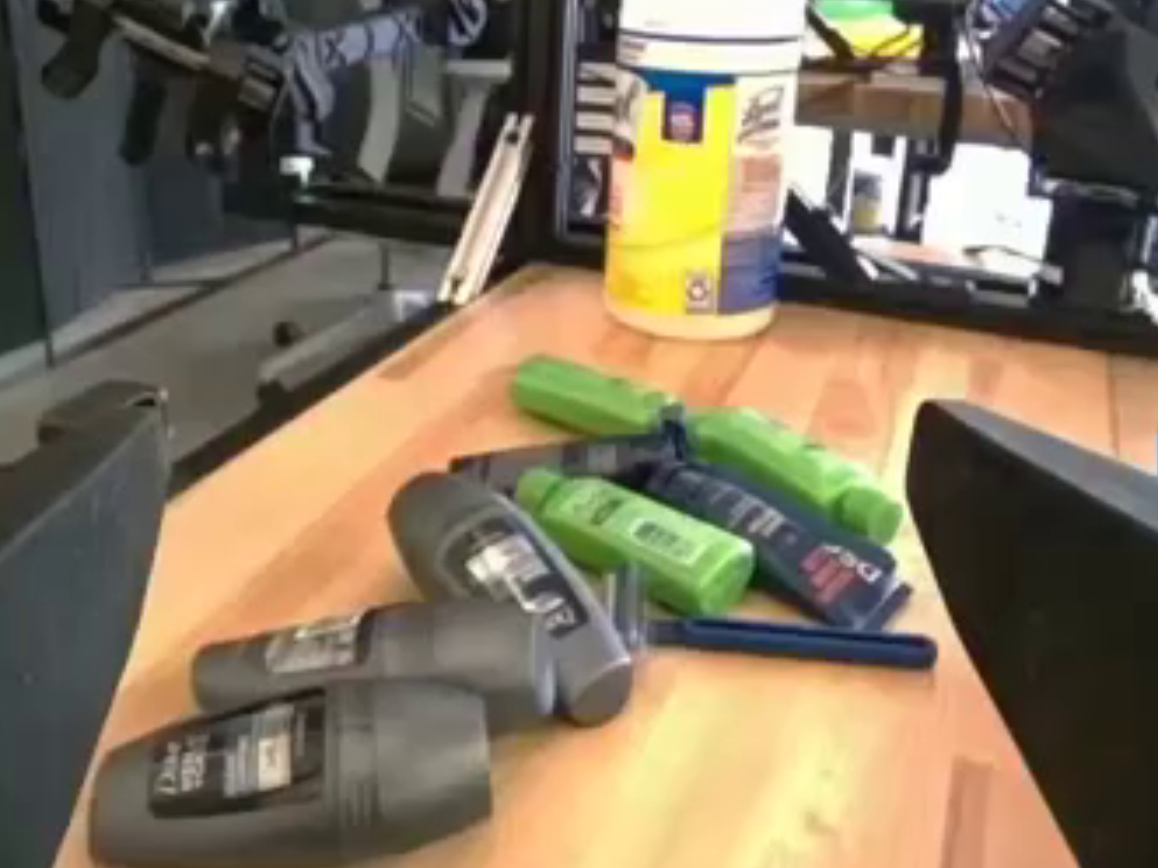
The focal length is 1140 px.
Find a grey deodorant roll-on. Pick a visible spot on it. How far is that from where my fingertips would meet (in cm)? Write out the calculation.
Where the fingertips would meet: pixel (568, 469), depth ≈ 10.9 cm
Grey deodorant roll-on: pixel (474, 645), depth ≈ 34.0 cm
Ahead = object depth − fingertip depth = 34.0 − 10.9 = 23.1 cm
Right of the fingertips ≈ -0.6 cm
Down from the fingertips ≈ 9.2 cm
Straight-line distance = √(ahead² + right² + down²) = √(23.1² + (-0.6)² + 9.2²) = 24.9 cm
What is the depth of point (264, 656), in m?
0.355
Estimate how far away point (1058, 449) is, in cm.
9.2
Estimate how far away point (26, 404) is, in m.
2.568
